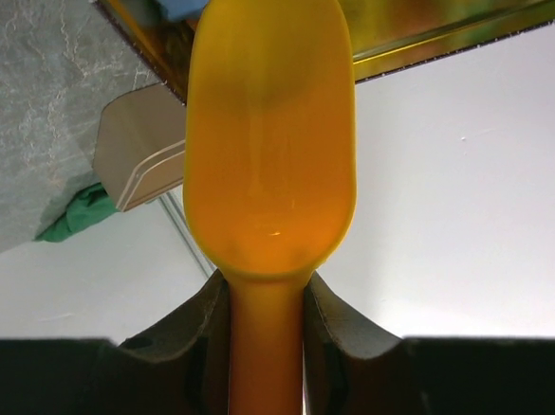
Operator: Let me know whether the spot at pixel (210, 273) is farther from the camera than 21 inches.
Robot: yes
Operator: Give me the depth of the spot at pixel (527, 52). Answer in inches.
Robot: 16.6
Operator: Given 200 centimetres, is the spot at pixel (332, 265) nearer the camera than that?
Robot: yes
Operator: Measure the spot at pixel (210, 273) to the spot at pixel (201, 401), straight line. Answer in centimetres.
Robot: 80.4
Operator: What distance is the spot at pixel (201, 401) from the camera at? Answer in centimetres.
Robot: 6.4
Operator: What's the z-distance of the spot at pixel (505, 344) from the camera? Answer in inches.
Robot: 1.3
